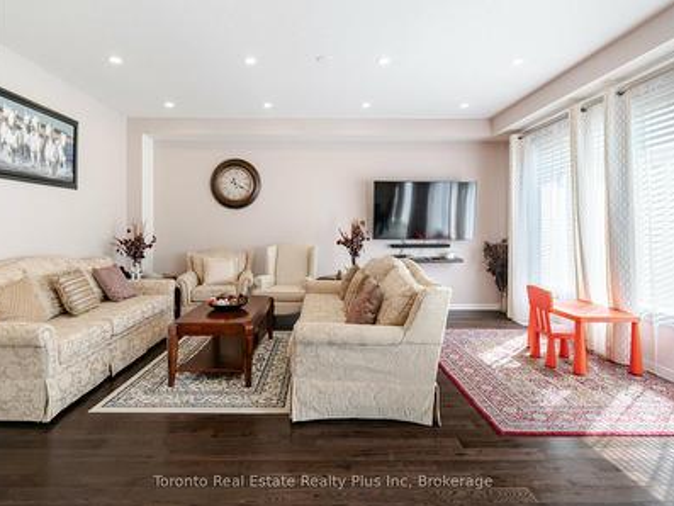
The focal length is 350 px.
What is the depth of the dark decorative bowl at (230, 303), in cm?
319.1
